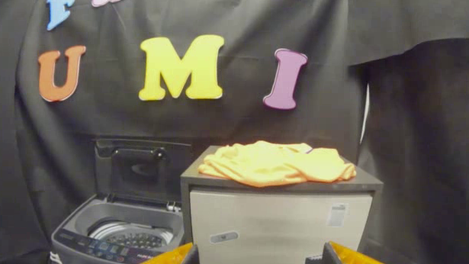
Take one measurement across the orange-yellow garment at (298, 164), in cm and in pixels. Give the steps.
Physical span ~ 29.6 cm
Edges: (202, 164), (351, 164)
Span in pixels = 351 - 202 = 149 px
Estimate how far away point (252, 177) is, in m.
0.404
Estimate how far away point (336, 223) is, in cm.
44.4
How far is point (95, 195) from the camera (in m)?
0.684
